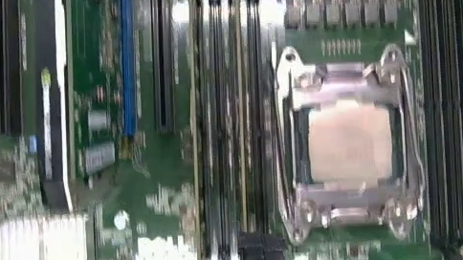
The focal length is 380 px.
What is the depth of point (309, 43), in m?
0.204
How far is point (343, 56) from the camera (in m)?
0.204
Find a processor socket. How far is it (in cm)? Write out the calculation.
Position in the image: (348, 165)
Edges: (345, 63), (351, 224)
Size in pixels = sqrt((351 - 345)**2 + (224 - 63)**2) = 161 px
Actual size ~ 8.5 cm
Distance = focal length * actual size / size in pixels = 380 * 8.5 / 161 = 20.1 cm
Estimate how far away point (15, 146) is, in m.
0.200
